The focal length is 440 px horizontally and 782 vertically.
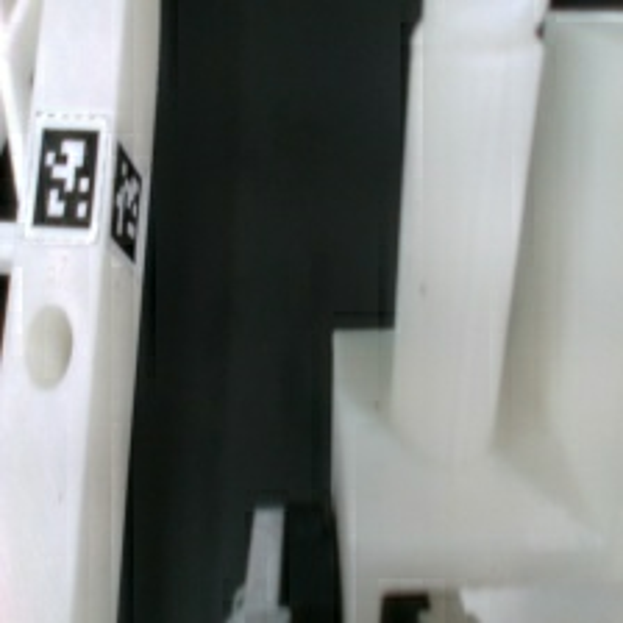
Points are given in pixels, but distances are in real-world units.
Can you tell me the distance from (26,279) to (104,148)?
0.111ft

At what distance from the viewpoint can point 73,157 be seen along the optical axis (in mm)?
147

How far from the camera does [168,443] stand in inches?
6.37

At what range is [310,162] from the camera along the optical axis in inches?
6.93

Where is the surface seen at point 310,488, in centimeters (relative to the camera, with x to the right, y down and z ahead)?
(-0.2, 3.7, 15.8)

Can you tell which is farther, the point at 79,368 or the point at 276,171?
the point at 276,171

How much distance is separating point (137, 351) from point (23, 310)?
38 mm

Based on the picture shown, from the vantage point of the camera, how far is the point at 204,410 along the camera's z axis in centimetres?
16.3

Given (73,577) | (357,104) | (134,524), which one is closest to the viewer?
(73,577)

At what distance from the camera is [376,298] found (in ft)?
0.548

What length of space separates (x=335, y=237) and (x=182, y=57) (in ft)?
0.255

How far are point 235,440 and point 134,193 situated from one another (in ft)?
0.210

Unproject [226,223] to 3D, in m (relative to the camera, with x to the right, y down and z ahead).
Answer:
(-0.035, -0.018, 0.173)

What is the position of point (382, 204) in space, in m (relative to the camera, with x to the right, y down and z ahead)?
(0.026, -0.023, 0.173)

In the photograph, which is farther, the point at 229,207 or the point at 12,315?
the point at 229,207

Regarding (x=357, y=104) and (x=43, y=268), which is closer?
(x=43, y=268)

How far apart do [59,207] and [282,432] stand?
0.086 m

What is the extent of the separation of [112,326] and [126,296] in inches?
0.42

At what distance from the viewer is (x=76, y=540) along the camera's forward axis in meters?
0.131

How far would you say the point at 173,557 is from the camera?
0.511ft

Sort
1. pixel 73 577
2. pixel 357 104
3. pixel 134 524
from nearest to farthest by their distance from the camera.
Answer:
pixel 73 577
pixel 134 524
pixel 357 104

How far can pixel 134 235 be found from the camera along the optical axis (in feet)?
0.540

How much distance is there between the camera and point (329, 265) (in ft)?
0.557
